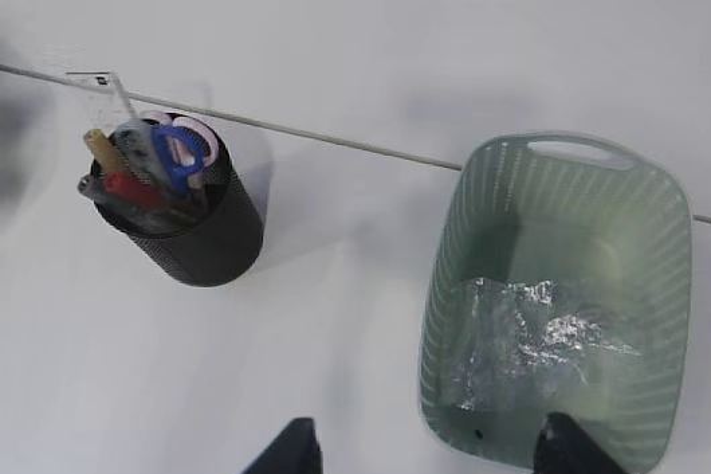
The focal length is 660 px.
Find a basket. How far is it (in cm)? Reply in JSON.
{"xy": [556, 302], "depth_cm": 44.4}
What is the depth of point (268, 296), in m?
0.482
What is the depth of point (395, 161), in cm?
51.6
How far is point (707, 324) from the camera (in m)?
0.487
